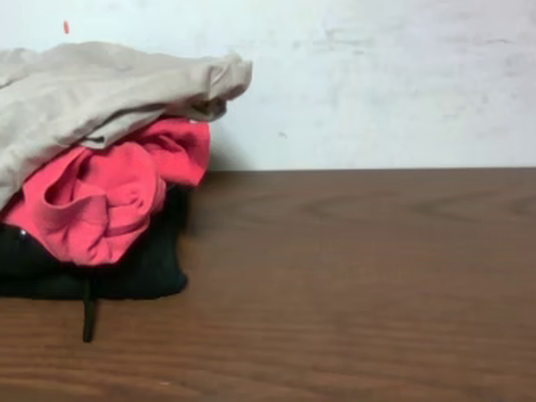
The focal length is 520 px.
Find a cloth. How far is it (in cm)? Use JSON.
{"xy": [88, 201], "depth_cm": 34.6}
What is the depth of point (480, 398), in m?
0.312
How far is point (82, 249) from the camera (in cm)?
34.9
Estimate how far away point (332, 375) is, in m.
0.332
